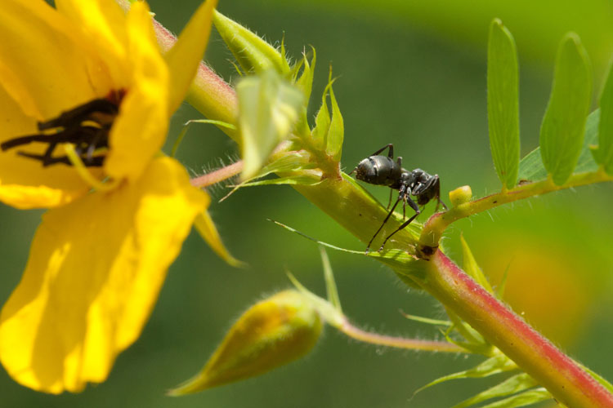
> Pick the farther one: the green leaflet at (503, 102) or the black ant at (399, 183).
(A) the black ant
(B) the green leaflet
(A)
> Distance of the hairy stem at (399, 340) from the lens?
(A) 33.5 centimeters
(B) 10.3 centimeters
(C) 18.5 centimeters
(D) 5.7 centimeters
(B)
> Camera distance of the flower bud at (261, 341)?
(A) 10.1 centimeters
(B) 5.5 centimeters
(A)
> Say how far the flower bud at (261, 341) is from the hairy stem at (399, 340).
1.2 centimeters
